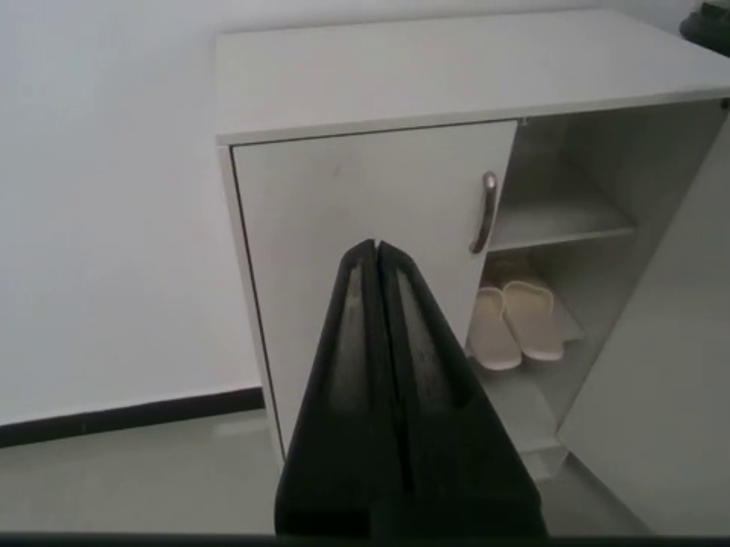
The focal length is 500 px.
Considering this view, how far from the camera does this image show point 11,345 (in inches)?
32.81

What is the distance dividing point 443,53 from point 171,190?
0.425 m

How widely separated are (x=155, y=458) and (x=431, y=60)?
0.919 meters

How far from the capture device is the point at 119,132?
2.127 feet

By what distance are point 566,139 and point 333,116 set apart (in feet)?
1.783

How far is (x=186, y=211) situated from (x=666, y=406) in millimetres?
745

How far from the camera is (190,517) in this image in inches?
36.33

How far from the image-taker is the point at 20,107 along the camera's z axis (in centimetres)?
60.0

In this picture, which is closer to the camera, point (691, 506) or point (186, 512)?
point (691, 506)

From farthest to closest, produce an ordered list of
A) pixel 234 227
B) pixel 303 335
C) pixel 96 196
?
pixel 96 196 → pixel 303 335 → pixel 234 227

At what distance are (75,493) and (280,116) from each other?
36.52 inches

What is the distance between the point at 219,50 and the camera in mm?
547

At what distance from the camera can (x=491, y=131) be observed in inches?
17.31

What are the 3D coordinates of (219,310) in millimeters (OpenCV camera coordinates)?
(-266, 68, 891)

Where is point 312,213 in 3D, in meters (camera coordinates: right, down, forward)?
(-0.048, -0.053, 0.443)

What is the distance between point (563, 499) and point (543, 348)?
406mm

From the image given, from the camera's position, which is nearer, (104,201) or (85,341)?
(104,201)

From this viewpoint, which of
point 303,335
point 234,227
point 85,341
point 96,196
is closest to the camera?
point 234,227

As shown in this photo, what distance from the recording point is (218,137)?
1.230ft

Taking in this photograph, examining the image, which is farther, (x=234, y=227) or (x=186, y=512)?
(x=186, y=512)

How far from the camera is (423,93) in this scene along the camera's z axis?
448mm

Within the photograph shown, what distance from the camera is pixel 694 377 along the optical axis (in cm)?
66.1

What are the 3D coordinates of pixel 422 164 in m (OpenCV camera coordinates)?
(0.049, -0.095, 0.442)
